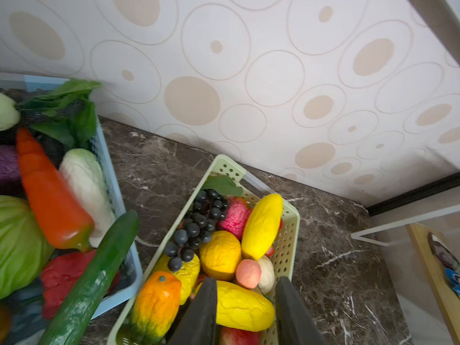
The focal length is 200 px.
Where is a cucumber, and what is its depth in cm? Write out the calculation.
Location: (64, 333)
Opposite edges: (78, 279), (104, 294)
Size in the image = sqrt((104 - 78)^2 + (294 - 279)^2) = 30 px
Actual size: about 2.6 cm
Distance = focal length * actual size / size in the image = 200 * 2.6 / 30 = 17.3 cm
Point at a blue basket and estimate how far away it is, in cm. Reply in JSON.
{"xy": [32, 82], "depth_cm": 26.1}
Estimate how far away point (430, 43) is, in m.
0.301
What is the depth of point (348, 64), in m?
0.327
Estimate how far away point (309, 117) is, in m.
0.421
